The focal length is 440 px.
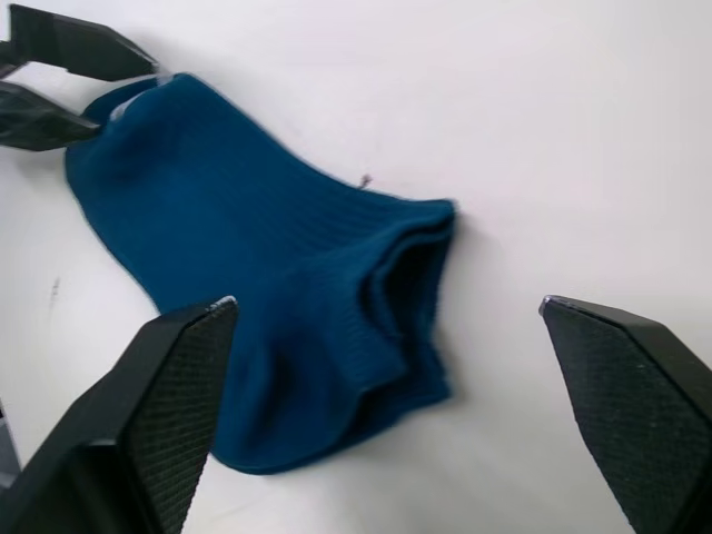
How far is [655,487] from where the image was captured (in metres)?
0.065

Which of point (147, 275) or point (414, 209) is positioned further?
point (147, 275)

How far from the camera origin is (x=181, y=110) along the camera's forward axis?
0.641ft

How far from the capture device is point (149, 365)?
0.064 meters

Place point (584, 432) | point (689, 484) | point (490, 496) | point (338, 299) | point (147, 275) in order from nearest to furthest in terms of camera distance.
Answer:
point (689, 484), point (584, 432), point (490, 496), point (338, 299), point (147, 275)

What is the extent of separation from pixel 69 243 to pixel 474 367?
195 millimetres

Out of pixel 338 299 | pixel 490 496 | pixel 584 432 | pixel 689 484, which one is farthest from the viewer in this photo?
pixel 338 299

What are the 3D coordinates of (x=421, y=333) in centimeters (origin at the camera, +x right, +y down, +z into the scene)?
(1.9, 1.9, 12.7)

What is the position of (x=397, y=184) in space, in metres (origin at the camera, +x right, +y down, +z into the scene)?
(0.015, -0.029, 0.155)

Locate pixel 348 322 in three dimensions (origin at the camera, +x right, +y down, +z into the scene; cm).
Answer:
(-0.2, 1.6, 12.8)

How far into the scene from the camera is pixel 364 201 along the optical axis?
150mm

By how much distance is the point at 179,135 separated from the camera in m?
0.195

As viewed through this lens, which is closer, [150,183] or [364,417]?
[364,417]

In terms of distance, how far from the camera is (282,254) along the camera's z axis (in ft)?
0.507

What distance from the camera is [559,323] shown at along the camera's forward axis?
0.094 m

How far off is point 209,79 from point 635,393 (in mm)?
226

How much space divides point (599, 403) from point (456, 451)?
0.147 ft

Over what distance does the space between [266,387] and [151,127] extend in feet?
0.446

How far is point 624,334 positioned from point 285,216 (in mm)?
117

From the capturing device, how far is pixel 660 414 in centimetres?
6.4

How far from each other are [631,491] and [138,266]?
6.96 inches

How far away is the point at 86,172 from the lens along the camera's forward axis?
20.4 cm
